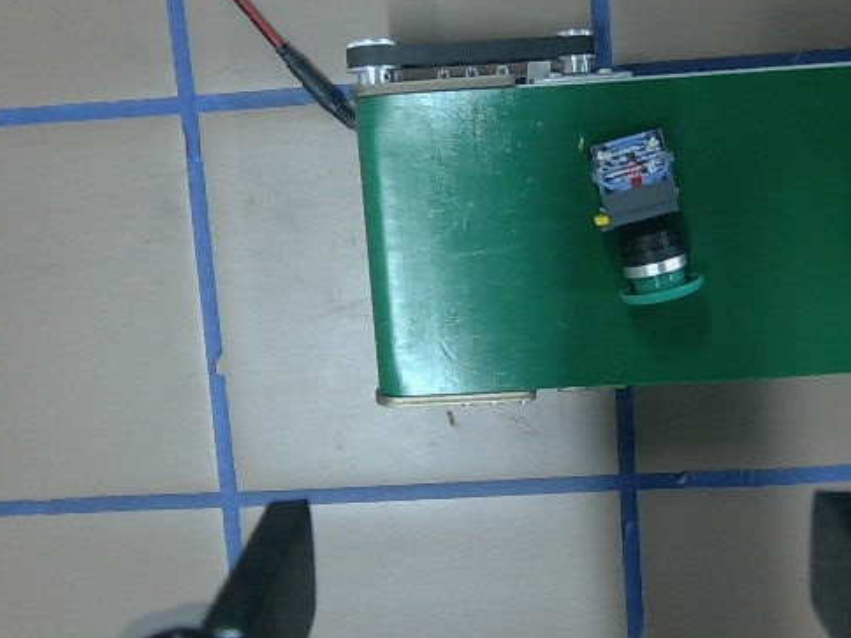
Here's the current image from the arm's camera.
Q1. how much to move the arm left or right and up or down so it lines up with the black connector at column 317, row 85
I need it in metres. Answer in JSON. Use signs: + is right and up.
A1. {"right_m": -0.113, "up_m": 0.100}

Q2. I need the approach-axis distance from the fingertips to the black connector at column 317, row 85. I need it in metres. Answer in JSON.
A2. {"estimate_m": 0.311}

